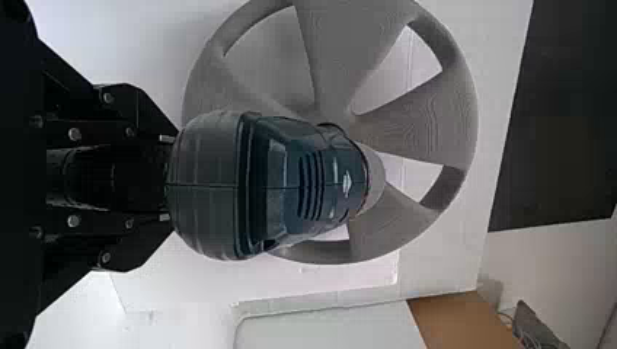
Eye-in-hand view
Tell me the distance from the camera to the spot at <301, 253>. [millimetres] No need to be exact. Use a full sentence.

In this image, the depth of the spot at <301, 253> is roughly 372 millimetres.

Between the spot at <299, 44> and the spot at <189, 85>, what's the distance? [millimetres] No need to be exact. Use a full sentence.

The Euclidean distance from the spot at <299, 44> to the spot at <189, 85> measures 120 millimetres.

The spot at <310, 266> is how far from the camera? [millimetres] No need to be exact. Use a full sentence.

The z-distance from the camera to the spot at <310, 266> is 439 millimetres.

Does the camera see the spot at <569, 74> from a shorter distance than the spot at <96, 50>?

nope

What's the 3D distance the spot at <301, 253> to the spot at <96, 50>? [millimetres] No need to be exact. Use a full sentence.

The straight-line distance between the spot at <301, 253> and the spot at <96, 50> is 307 millimetres.

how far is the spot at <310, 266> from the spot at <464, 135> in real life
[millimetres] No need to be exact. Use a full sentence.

The actual distance between the spot at <464, 135> and the spot at <310, 266> is close to 263 millimetres.

